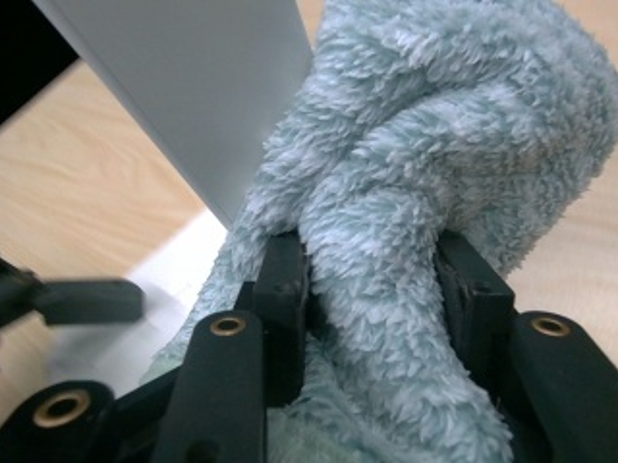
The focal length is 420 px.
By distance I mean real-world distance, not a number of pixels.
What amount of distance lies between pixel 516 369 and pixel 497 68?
5.9cm

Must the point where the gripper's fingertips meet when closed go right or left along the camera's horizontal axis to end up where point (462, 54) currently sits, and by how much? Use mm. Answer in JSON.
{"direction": "right", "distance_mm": 18}

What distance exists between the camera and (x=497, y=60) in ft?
0.274

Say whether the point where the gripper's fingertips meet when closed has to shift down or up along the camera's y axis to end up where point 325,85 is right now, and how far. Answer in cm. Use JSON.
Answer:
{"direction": "up", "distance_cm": 3.7}

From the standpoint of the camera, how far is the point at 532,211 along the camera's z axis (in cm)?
9.7

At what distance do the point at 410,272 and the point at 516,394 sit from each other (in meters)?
0.027

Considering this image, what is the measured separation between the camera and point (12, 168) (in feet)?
1.198

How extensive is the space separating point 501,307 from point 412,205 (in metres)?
0.025

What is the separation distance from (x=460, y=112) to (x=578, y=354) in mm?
49

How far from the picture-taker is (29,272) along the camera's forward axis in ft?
0.595

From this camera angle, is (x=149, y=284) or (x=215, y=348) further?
(x=149, y=284)

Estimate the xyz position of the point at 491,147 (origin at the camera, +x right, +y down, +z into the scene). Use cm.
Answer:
(3.7, -1.7, 8.4)

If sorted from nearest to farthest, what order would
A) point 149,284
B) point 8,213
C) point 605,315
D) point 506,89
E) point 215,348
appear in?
point 215,348
point 506,89
point 605,315
point 149,284
point 8,213

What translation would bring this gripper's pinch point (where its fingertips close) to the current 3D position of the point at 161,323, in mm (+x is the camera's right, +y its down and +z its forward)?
(-81, 36, 84)

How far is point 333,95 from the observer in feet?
0.285

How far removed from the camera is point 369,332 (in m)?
0.074

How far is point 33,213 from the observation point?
1.031 ft

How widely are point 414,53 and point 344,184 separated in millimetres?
30

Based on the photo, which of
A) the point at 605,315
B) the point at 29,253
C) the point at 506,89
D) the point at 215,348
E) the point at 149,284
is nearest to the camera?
the point at 215,348

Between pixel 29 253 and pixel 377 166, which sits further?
pixel 29 253

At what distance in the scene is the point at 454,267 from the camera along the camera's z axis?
0.261 ft

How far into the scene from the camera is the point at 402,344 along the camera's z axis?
0.235 feet

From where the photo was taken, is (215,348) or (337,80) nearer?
(215,348)

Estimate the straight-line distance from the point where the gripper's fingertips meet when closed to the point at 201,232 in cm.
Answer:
12.9

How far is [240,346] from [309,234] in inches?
1.15

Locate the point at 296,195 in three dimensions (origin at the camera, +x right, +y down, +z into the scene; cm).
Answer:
(-0.3, -0.8, 8.9)

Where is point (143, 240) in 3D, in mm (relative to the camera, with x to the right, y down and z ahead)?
(-98, 5, 255)
